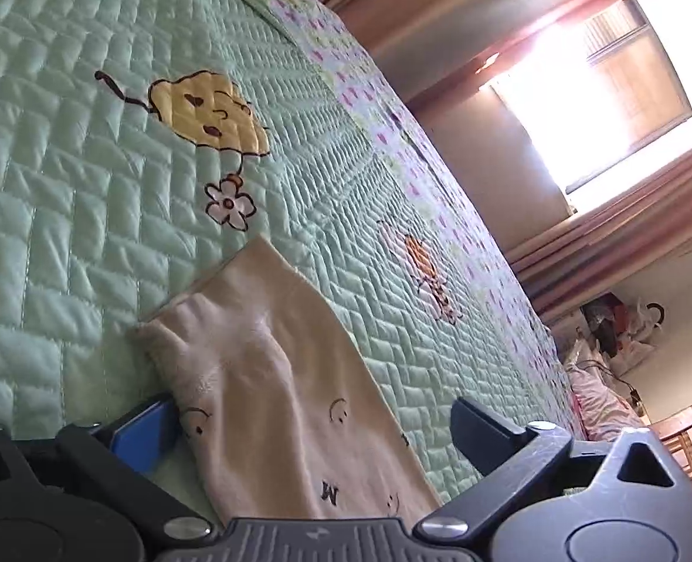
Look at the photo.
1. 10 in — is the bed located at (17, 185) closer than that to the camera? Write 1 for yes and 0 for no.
1
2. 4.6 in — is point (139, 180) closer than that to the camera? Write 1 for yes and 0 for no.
0
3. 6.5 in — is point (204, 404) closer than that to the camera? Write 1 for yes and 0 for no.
1
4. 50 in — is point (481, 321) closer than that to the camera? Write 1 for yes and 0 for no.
1
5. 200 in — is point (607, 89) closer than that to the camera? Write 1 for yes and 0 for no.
1
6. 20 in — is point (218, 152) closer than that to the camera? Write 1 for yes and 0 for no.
1
